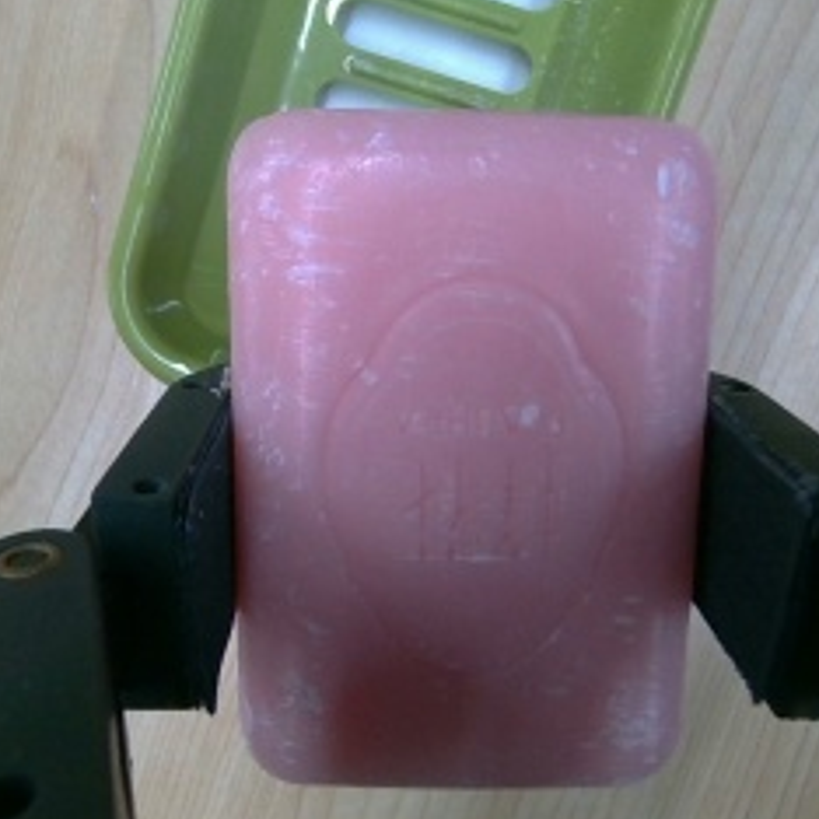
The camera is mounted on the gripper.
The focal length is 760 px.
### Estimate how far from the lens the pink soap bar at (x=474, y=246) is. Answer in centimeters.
Estimated at 7 cm.

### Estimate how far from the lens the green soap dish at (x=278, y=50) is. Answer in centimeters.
Estimated at 16 cm.

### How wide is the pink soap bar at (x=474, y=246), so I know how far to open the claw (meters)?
0.05 m wide.

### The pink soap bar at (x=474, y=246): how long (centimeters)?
That's around 7 cm.

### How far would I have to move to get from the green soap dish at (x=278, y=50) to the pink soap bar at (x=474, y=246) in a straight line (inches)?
Straight line: 4 in.

